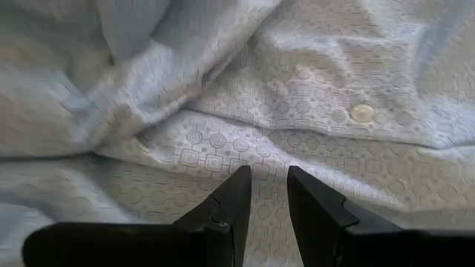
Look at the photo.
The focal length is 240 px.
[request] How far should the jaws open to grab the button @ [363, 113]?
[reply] About 1.3 centimetres.
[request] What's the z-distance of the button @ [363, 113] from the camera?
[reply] About 13.2 centimetres.
